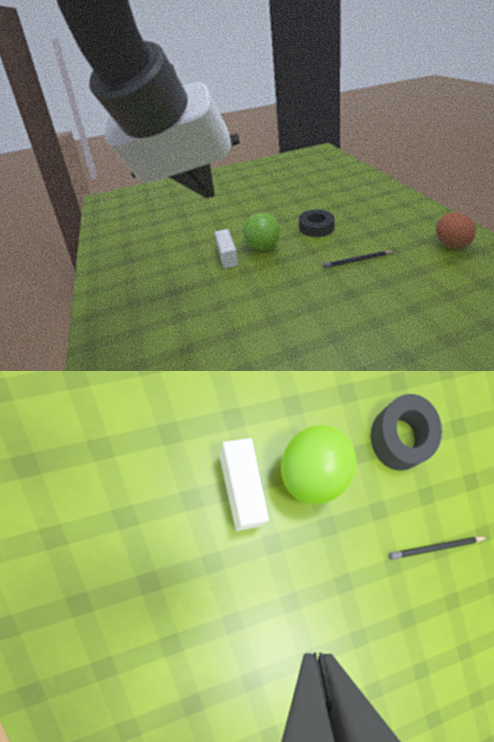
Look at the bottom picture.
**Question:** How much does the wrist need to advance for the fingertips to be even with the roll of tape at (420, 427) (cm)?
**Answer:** Approx. 23.7 centimetres.

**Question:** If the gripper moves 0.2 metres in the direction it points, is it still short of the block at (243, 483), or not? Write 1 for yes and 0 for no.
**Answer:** 0

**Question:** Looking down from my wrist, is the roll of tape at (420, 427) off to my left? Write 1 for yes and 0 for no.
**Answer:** 0

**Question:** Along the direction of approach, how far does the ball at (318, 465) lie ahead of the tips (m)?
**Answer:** The ball at (318, 465) is 0.148 metres ahead.

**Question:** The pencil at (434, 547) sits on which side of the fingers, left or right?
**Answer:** The answer is right.

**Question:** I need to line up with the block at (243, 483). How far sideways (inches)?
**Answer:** Roughly 1.4 inches to the left.

